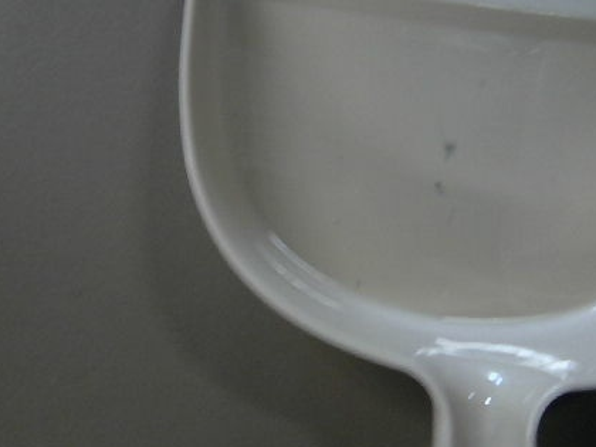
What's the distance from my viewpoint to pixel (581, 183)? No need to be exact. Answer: About 27 centimeters.
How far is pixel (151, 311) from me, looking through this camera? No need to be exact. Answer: About 27 centimeters from the camera.
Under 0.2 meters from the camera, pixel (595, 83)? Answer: nope
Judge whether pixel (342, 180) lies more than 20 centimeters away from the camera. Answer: yep
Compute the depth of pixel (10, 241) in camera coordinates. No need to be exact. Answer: About 27 centimeters from the camera.
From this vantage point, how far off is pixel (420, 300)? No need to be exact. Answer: The camera is 27 centimeters from pixel (420, 300).
